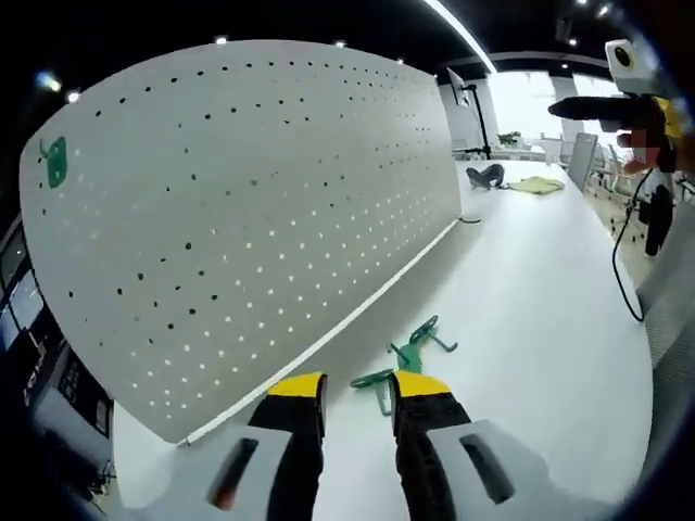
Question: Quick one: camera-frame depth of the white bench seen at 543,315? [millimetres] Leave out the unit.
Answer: 204

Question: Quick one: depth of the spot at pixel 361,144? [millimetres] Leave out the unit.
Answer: 265

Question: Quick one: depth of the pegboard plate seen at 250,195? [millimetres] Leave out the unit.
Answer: 185

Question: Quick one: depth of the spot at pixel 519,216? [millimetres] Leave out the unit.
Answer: 459

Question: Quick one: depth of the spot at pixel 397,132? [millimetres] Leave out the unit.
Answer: 313

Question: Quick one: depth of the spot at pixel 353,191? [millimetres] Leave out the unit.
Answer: 270

